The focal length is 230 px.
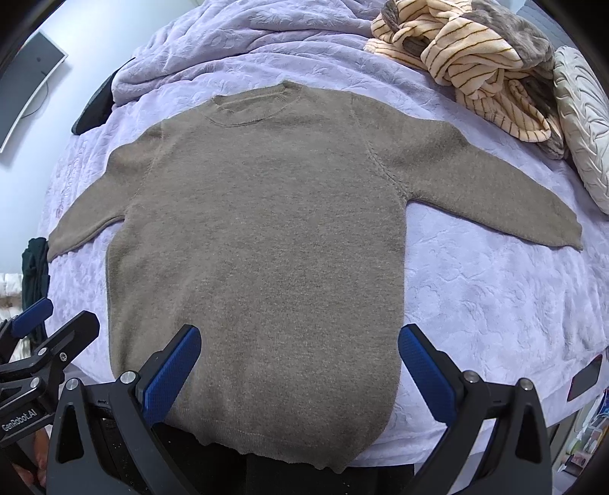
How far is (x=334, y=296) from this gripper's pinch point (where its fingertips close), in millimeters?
113

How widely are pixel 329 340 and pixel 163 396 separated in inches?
7.04

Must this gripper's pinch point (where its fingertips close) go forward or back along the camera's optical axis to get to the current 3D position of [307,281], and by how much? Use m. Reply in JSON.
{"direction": "forward", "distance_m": 0.116}

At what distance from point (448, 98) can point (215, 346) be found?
0.50 metres

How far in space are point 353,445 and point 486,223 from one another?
30.8 centimetres

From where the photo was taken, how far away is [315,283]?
9.59 inches

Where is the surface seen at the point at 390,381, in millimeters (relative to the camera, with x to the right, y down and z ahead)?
(92, 124, 201)

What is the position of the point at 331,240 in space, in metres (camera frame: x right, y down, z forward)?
(0.034, -0.021, 0.254)

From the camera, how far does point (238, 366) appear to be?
0.756 feet

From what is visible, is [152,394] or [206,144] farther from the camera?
[206,144]

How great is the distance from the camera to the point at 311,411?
20.0 centimetres

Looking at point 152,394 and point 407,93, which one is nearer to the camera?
point 152,394

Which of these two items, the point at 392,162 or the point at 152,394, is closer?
the point at 152,394

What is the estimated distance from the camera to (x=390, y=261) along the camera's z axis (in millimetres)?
238

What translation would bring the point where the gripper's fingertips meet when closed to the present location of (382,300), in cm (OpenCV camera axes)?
(8.4, 0.6, 9.8)

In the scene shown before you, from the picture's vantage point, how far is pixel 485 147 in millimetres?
245

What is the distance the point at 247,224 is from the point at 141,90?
1.769ft

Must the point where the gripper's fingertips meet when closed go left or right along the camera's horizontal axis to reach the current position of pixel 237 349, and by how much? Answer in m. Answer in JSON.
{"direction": "left", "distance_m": 0.069}

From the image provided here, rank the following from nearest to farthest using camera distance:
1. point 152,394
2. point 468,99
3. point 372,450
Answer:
point 152,394 < point 372,450 < point 468,99

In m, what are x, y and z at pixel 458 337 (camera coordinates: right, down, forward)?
(0.174, 0.085, 0.203)

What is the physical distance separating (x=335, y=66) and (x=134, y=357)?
0.57m

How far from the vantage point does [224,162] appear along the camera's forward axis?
11.82 inches

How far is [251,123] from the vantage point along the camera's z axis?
1.011 ft

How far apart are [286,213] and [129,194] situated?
0.963 feet

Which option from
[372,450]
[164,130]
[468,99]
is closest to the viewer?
[372,450]

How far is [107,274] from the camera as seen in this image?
0.953 ft

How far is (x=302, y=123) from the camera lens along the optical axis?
0.30 m
